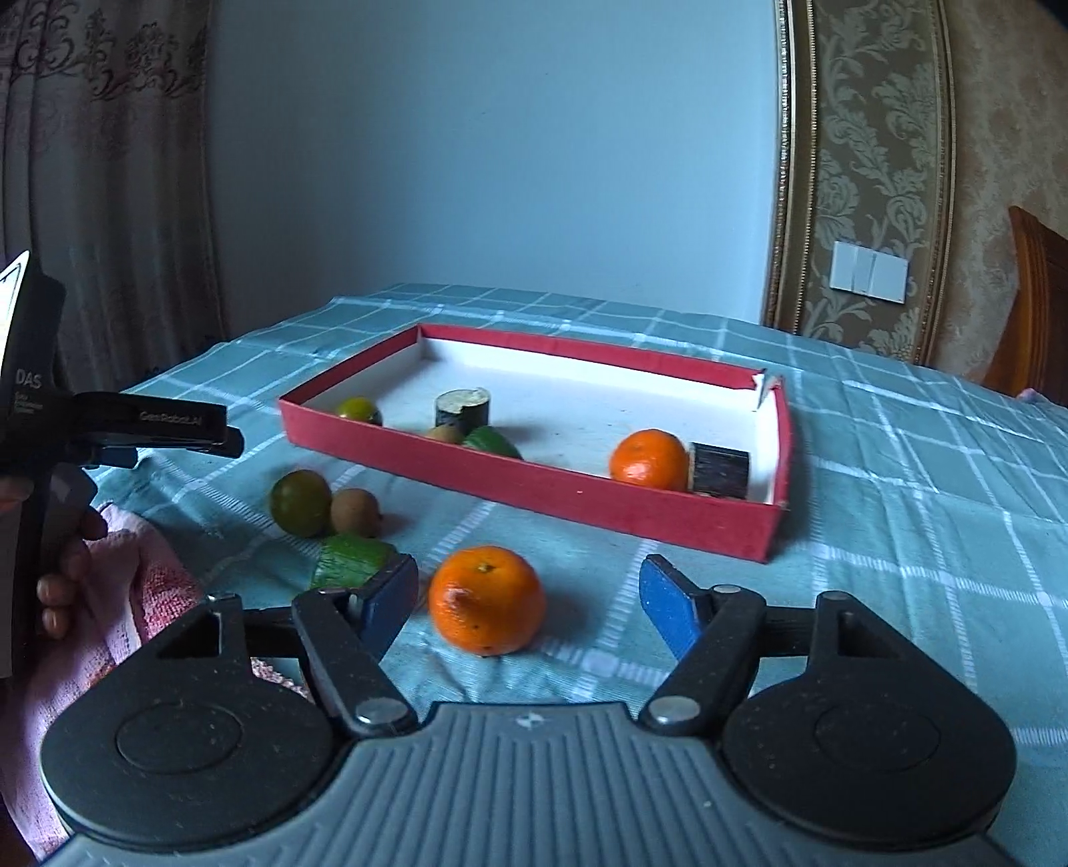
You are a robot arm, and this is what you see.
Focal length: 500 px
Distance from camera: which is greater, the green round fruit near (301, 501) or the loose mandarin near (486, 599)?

The green round fruit.

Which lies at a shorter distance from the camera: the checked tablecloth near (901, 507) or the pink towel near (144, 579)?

The pink towel.

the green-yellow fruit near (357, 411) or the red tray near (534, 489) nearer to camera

The red tray.

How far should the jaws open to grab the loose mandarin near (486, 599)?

1.7 inches.

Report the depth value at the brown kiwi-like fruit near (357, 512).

9.2 inches.

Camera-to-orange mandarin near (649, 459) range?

9.9 inches.

